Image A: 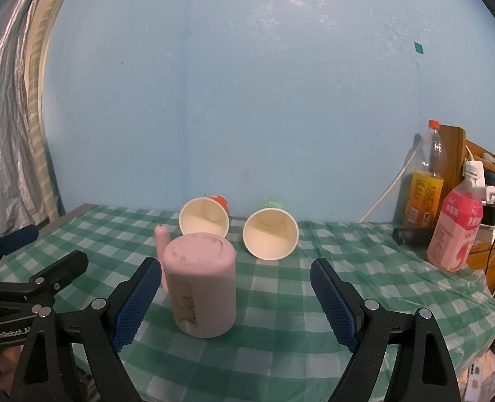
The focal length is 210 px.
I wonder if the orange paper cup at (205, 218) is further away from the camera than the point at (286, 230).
Yes.

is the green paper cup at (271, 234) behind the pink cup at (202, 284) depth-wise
Yes.

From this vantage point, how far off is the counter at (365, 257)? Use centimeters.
32.0

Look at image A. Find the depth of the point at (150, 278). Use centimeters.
9.1

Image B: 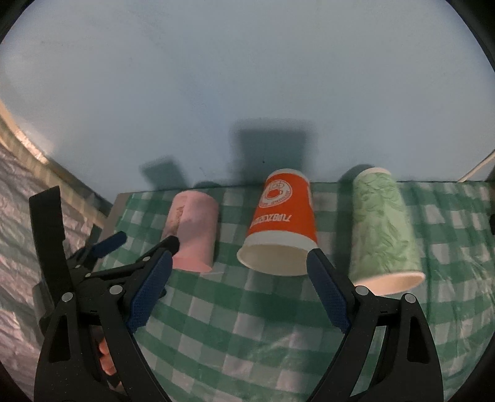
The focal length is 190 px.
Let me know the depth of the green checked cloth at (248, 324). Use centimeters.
19.2

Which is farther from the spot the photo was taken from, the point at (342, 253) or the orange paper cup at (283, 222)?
point at (342, 253)

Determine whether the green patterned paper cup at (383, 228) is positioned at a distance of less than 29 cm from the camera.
Yes.

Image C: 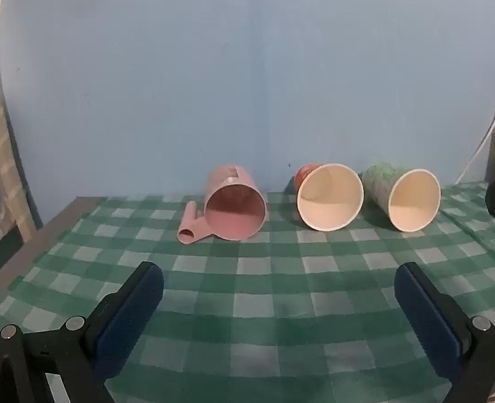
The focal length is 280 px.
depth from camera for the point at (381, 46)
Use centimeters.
37.1

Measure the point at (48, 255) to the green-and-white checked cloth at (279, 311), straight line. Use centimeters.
29.5

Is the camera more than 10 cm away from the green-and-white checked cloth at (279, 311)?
Yes.

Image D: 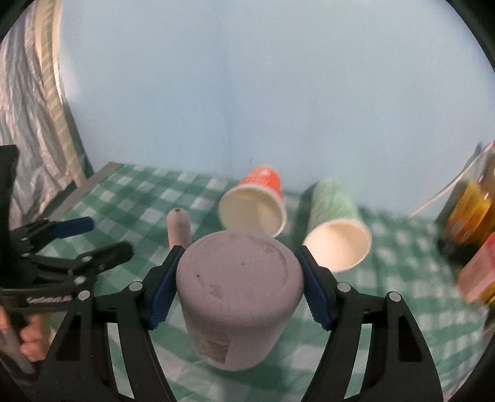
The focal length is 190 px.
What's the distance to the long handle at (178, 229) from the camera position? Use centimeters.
13.5

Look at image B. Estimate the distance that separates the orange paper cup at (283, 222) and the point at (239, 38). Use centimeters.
16.8

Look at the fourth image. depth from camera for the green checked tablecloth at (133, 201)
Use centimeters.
31.9

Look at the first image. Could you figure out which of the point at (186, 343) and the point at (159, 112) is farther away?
point at (159, 112)

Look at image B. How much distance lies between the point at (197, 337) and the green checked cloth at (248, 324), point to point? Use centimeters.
7.2

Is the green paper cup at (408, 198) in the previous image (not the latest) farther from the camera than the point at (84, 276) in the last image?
Yes.

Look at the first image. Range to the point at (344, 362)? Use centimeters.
14.9

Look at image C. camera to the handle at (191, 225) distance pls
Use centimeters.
32.9

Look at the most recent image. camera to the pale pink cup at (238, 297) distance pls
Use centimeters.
7.2

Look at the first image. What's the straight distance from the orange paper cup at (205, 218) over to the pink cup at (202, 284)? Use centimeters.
26.2

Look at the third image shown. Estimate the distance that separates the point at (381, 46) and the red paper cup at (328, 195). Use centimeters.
26.7

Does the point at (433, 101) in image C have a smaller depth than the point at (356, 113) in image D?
No.

